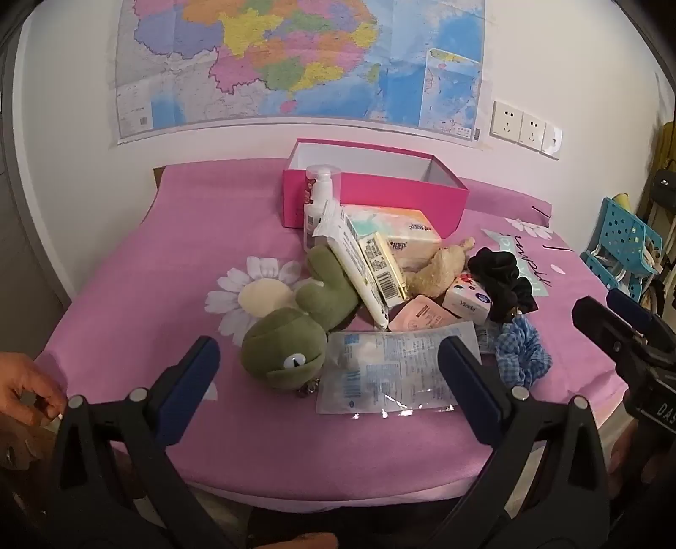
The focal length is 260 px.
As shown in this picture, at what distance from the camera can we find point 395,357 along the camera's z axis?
203 mm

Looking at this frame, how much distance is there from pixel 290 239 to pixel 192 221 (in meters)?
0.192

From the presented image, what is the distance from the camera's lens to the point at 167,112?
1.475 feet

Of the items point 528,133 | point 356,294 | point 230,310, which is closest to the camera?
point 356,294

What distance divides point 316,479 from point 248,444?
0.184ft

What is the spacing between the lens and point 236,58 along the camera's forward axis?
38.6 cm

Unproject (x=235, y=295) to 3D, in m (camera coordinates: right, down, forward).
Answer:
(-0.103, 0.033, 0.277)

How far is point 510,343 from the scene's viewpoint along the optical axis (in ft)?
0.653

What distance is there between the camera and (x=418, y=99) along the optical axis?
0.430m

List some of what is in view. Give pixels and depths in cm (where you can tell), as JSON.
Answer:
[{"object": "pink-covered table", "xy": [127, 270], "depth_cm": 29.2}, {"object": "blue checked scrunchie", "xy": [522, 355], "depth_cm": 19.3}, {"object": "beige plush", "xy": [440, 270], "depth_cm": 24.8}, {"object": "white pump bottle", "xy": [319, 199]}, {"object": "open pink box", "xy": [372, 186], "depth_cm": 34.7}, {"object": "green plush frog", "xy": [292, 342], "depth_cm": 17.7}]

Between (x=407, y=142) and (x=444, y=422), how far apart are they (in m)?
0.511

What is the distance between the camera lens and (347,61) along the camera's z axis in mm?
393

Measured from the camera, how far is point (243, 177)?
516mm

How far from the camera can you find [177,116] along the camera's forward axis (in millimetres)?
458

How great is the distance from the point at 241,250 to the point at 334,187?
6.04 inches

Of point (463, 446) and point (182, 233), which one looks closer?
point (463, 446)

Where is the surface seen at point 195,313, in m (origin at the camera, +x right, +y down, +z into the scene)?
(-0.141, 0.052, 0.250)

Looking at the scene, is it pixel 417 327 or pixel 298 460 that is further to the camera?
pixel 417 327
